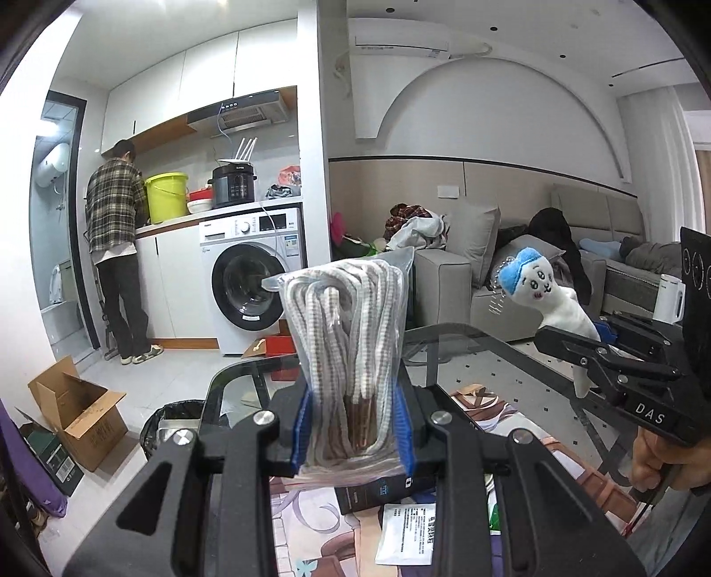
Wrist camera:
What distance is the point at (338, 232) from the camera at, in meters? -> 1.598 meters
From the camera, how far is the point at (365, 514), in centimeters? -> 23.2 centimeters
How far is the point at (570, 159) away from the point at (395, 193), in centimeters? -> 190.2 centimeters
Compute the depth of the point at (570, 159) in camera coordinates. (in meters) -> 1.767 meters
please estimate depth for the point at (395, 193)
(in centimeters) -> 185.8 centimeters
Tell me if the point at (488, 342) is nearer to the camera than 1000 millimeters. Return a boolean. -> true
